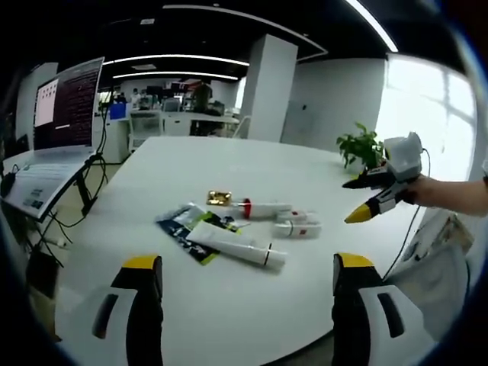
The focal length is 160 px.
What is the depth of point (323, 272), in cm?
26.0
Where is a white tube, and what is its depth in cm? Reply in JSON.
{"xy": [236, 245], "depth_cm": 27.6}
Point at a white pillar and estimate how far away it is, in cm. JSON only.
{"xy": [267, 88], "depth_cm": 260.4}
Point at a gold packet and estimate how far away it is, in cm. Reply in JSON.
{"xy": [219, 198], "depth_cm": 44.4}
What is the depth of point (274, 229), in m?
0.36
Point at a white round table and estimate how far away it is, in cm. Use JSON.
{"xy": [229, 164], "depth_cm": 69.1}
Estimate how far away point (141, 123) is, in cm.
151.7
